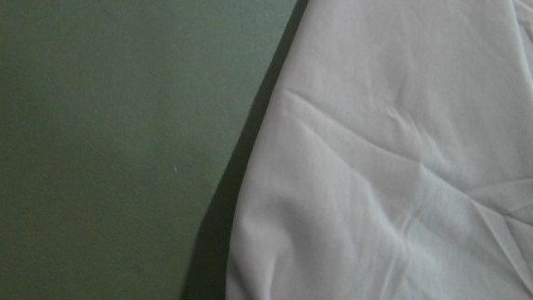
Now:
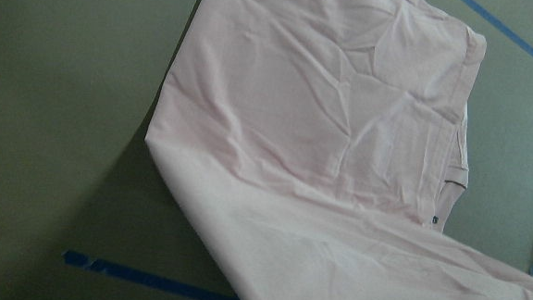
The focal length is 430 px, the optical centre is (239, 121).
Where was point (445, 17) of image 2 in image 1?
out of view
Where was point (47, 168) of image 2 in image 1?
out of view
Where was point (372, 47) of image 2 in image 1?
out of view
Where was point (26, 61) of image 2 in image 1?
[43, 116]
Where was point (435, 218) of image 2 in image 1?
out of view
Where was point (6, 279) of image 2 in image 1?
out of view
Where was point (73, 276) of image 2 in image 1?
out of view
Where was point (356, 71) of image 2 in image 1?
out of view
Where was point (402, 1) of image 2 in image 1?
out of view
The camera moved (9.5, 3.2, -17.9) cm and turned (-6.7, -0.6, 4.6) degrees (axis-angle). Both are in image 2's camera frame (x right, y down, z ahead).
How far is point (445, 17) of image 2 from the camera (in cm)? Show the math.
Same point in image 1: out of view, so can't triangulate
Depth by eye ≈ 49.1 cm
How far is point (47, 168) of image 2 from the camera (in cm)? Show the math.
Same point in image 1: out of view, so can't triangulate
Depth by eye ≈ 33.1 cm
